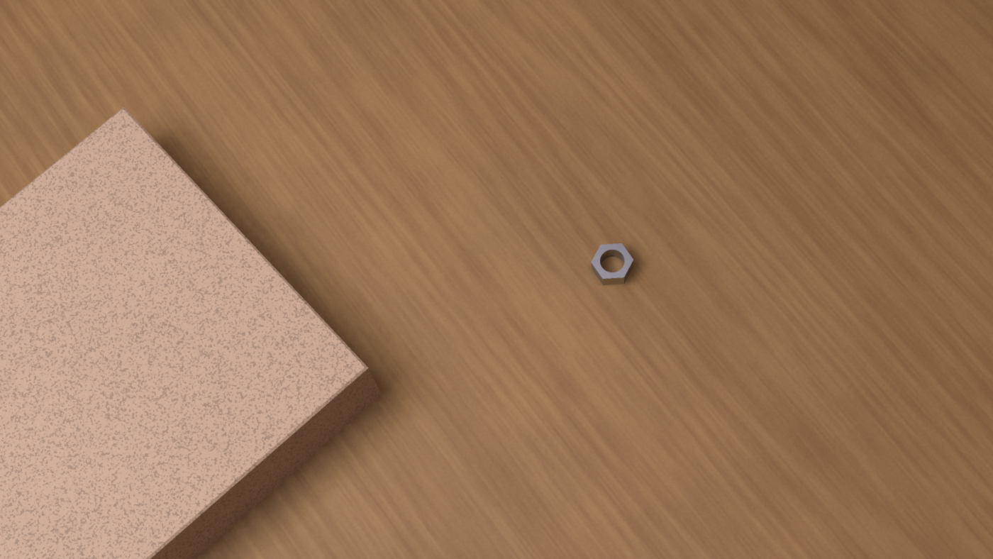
Operator: The nut located at (x=608, y=252) is how far from the camera? Use centimetres.
Robot: 59.8
Operator: So how far away from us is the surface at (x=127, y=206) in this picture? Use centimetres.
Robot: 58.9
Operator: Find the depth of the surface at (x=957, y=230). Use centimetres.
Robot: 59.5
Operator: How far from the camera would you say the surface at (x=58, y=496) is? Use centimetres.
Robot: 55.4
